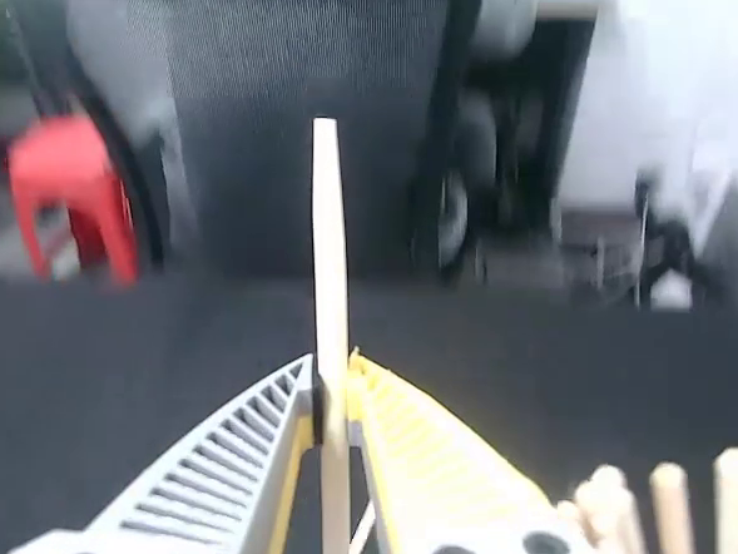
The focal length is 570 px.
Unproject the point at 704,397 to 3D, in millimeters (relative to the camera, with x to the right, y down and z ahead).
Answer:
(215, 78, 374)

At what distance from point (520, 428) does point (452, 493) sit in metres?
0.289

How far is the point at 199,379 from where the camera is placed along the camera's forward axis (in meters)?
0.384

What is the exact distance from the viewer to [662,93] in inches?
52.80

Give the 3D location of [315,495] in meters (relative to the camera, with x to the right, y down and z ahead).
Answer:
(-0.030, 0.123, 0.322)

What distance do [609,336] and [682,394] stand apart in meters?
0.059

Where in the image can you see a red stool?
[64,171]

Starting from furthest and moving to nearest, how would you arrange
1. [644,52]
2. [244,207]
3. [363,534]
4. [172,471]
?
[644,52] → [244,207] → [363,534] → [172,471]

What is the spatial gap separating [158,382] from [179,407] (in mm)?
29

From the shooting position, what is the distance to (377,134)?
1.770ft

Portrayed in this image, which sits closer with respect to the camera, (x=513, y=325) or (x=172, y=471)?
(x=172, y=471)

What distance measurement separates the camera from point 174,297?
450 millimetres

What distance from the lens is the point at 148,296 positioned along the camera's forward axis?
450 mm

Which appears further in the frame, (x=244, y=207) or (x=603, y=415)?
(x=244, y=207)

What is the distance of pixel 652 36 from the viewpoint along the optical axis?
1282 mm

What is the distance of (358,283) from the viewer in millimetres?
463

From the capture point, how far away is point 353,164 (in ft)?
1.817

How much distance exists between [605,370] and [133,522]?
37.1cm
